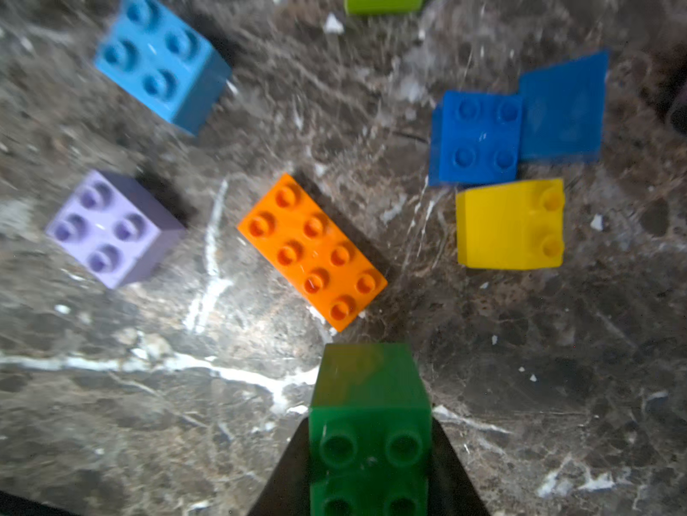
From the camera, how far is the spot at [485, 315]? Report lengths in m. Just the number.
0.140
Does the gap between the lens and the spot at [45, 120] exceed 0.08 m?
yes
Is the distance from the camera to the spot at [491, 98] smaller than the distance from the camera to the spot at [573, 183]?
yes
